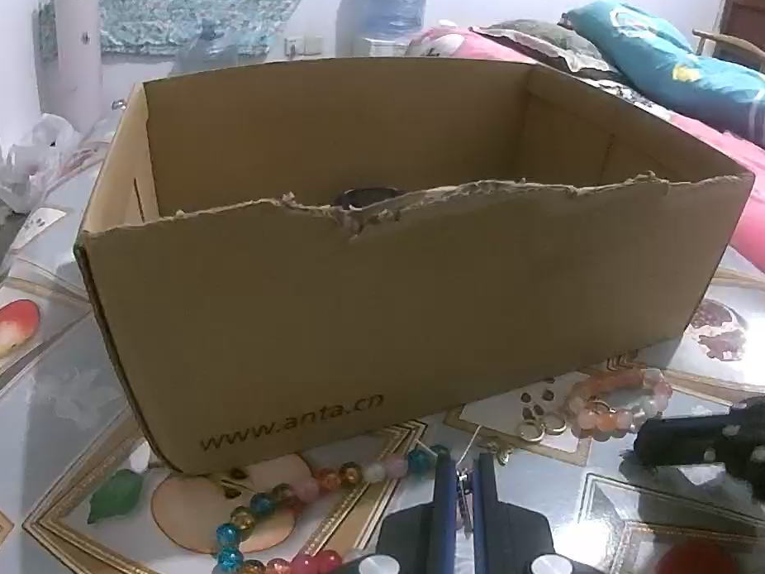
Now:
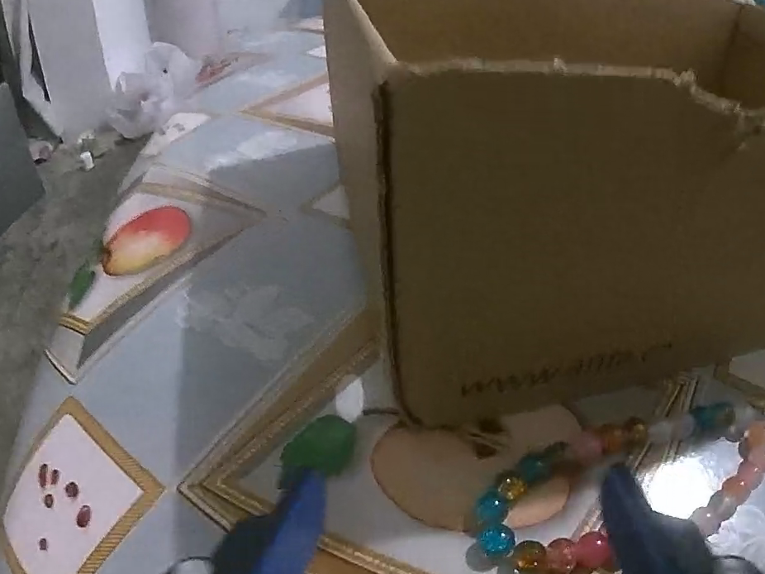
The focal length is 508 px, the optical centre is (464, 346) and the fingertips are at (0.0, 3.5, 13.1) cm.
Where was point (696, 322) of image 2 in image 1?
[406, 376]
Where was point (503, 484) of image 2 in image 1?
[236, 517]
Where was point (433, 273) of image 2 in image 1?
[144, 364]
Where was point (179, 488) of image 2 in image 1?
[24, 525]
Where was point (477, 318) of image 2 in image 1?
[187, 392]
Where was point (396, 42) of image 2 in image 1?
[173, 158]
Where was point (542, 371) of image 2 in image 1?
[261, 427]
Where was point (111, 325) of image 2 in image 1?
out of view
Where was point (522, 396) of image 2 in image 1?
[256, 448]
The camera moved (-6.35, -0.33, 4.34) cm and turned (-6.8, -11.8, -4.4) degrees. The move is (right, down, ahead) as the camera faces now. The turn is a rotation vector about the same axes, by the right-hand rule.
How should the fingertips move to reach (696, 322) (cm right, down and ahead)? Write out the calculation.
Same point in image 1: (406, 376)
Lens distortion: too large to triangulate
Depth: about 15.9 cm
Right of the camera: about 7.8 cm
Down from the camera: about -0.8 cm
From the fingertips = (right, down, depth) - fingertips = (7.8, -0.8, 15.9) - (0.0, 3.5, 13.1) = (7.8, -4.3, 2.8) cm
Between the fingers? no
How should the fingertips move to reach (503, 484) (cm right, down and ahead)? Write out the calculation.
Same point in image 1: (236, 517)
Lens distortion: too large to triangulate
Depth: about 14.5 cm
Right of the camera = (x - centre x) * depth / focal length = (503 - 464) * 14.5 / 508 = 1.1 cm
Down from the camera = (y - centre y) * depth / focal length = (484 - 346) * 14.5 / 508 = 3.9 cm
From the fingertips = (right, down, depth) - fingertips = (1.1, 3.9, 14.5) - (0.0, 3.5, 13.1) = (1.1, 0.4, 1.4) cm
Between the fingers? maybe
